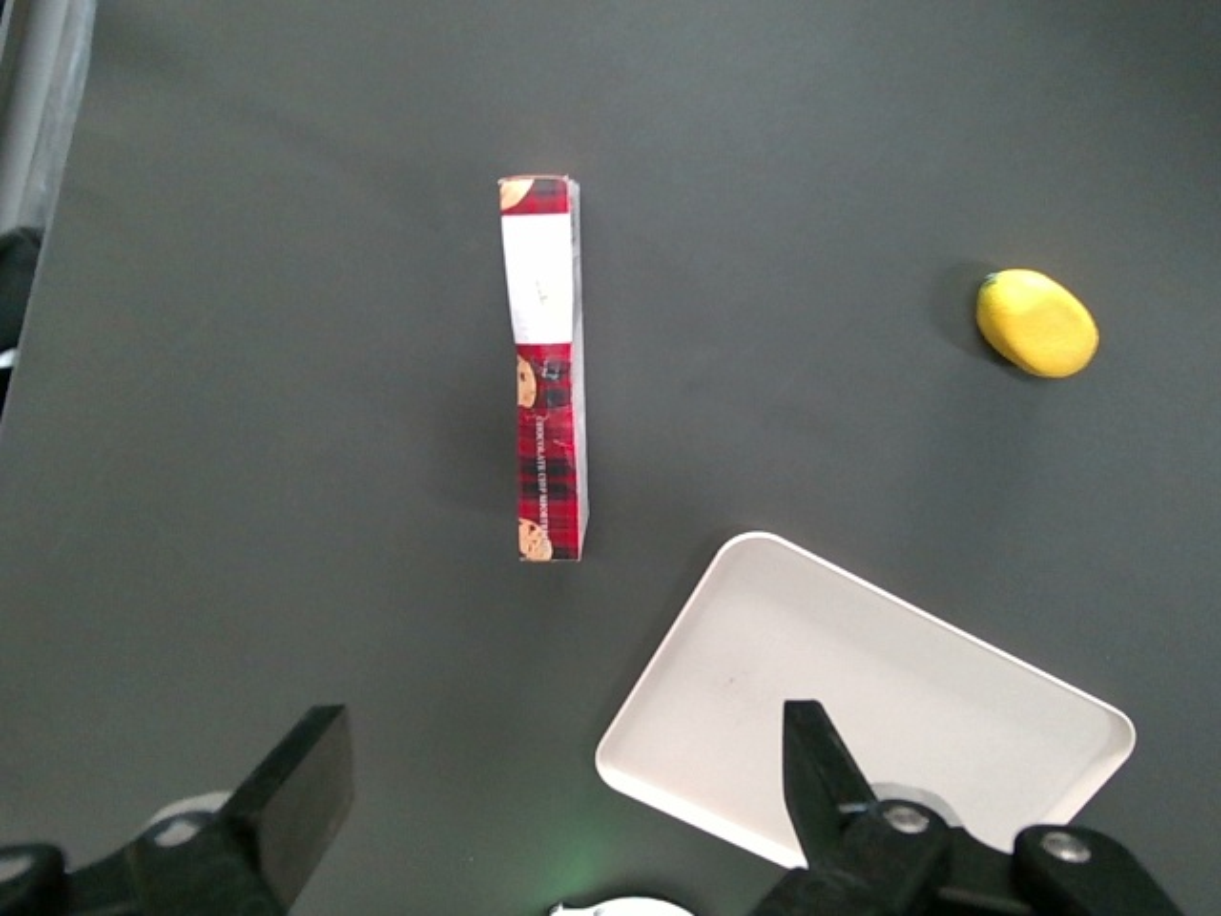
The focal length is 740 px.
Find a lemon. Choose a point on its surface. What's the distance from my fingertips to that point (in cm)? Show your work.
Where the fingertips would meet: pixel (561, 705), depth ≈ 16.3 cm
Lemon: pixel (1034, 319), depth ≈ 46.3 cm
Forward = object depth - fingertip depth = 46.3 - 16.3 = 30.0 cm
Right of the fingertips ≈ 27.6 cm
Down from the fingertips ≈ -14.6 cm
Total distance = √(forward² + right² + down²) = √(30.0² + 27.6² + (-14.6)²) = 43.3 cm
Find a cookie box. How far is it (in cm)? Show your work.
Pixel: (546, 363)
Opposite edges: (538, 176), (549, 561)
Span in the image = √((549 - 538)² + (561 - 176)²) = 385 px
Actual span ≈ 23.8 cm
Depth = focal length · actual span / span in the image = 740 · 23.8 / 385 = 45.7 cm
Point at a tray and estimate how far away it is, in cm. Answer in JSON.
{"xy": [861, 707], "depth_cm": 59.9}
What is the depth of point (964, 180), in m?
0.479
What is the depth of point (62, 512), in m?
0.589
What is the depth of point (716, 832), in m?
0.642
